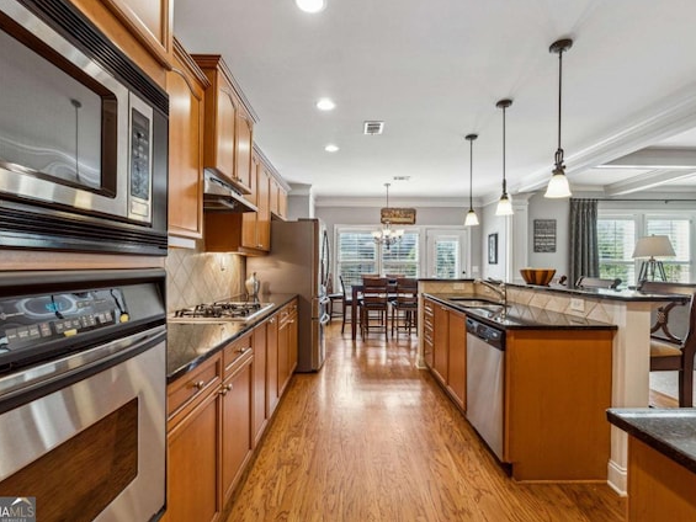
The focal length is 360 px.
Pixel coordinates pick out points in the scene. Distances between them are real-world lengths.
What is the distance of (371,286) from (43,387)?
5141mm

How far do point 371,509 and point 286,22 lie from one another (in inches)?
103

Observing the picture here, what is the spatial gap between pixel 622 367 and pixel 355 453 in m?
1.66

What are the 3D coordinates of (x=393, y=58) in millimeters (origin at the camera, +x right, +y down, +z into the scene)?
(296, -1312, 2341)

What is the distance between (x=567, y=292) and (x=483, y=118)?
178cm

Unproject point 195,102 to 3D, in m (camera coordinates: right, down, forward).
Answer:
(-0.80, -0.83, 1.90)

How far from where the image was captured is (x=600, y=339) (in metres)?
2.06

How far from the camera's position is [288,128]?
362 cm

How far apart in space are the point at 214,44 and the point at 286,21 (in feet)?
1.71

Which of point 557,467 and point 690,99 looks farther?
point 690,99

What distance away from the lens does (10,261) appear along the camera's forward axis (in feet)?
1.85

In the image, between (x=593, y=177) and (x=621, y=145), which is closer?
(x=621, y=145)

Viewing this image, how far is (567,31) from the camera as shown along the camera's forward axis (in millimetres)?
2059

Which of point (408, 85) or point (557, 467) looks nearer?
point (557, 467)

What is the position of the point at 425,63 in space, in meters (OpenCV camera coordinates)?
(0.52, -1.31, 2.40)

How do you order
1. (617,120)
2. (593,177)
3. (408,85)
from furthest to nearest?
1. (593,177)
2. (617,120)
3. (408,85)

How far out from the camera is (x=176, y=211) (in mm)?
1658

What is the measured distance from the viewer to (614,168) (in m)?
4.65

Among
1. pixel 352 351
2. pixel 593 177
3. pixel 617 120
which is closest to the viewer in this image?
pixel 617 120

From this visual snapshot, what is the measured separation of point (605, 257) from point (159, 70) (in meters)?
7.84

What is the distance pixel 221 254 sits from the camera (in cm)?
345

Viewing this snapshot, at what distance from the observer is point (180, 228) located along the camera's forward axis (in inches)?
67.6

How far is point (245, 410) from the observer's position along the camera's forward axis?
2.01m
